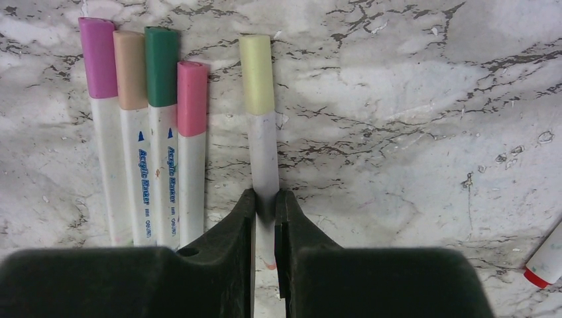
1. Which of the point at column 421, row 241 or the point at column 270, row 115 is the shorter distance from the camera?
The point at column 270, row 115 is closest.
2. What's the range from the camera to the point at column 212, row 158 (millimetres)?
It's roughly 144 mm from the lens.
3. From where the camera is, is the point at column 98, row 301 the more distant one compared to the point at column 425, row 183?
No
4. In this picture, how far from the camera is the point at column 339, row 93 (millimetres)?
Close to 124 mm.
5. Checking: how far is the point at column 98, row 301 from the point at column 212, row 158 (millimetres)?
~115 mm
